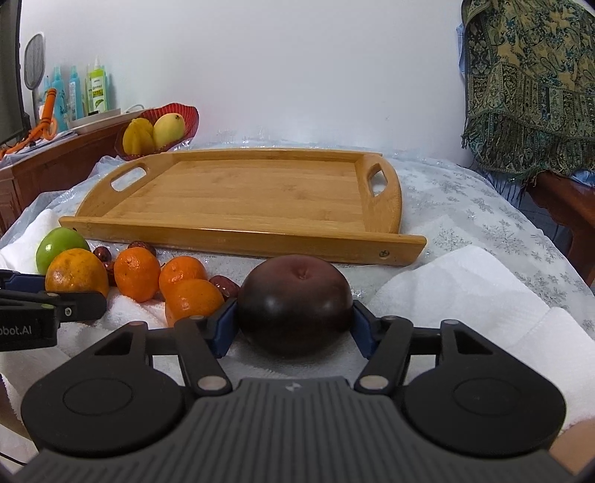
How far should the jaws open to grab the dark purple round fruit at (294,301)? Around 0.053 meters across.
Identify whichever of the orange at (137,269) and the tray at (234,201) lies farther from the camera. The tray is more distant.
What depth does the camera see the dark purple round fruit at (294,301) at? I'd estimate 0.115 meters.
